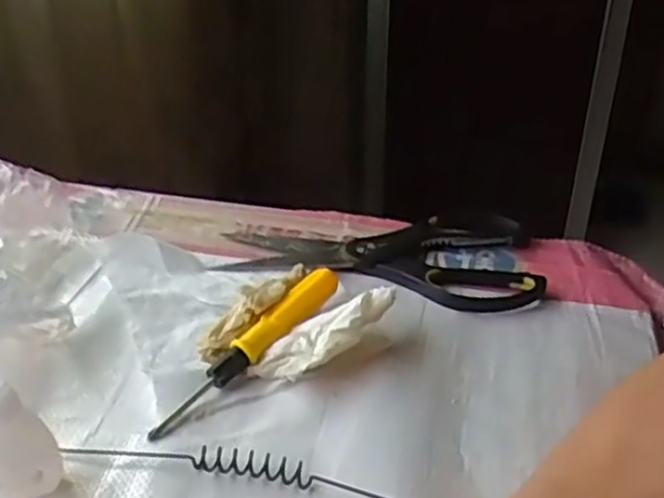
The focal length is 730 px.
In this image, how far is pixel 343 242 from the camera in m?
0.54

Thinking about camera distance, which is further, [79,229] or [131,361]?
[79,229]

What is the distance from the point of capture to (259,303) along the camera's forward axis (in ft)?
1.40

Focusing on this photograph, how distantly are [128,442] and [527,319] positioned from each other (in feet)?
0.82

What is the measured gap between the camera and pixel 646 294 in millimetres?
513

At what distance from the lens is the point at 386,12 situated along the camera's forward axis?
1.76 metres

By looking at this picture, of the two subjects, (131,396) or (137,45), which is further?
(137,45)

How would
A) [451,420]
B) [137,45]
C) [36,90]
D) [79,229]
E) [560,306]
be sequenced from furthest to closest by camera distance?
[137,45] → [36,90] → [79,229] → [560,306] → [451,420]

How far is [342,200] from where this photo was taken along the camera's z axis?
276.6cm

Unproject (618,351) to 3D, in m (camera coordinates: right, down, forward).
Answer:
(0.170, 0.061, 0.430)

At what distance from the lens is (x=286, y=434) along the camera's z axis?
1.225 feet

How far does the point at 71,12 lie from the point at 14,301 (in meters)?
0.85

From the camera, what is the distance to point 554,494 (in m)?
0.27

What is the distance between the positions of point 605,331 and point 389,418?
16.0 cm

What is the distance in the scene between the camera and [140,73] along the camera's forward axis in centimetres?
134.0

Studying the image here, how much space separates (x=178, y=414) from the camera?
15.17 inches

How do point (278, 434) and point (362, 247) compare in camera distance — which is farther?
point (362, 247)

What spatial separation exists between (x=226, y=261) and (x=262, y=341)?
0.365 feet

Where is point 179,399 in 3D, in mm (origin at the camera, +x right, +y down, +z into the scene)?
(-81, 80, 391)

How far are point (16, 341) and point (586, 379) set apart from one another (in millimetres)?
331

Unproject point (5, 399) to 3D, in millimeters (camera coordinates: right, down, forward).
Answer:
(-140, 65, 317)

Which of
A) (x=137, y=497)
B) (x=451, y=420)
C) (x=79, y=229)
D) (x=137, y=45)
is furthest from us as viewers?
(x=137, y=45)

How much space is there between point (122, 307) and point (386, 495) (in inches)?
8.42
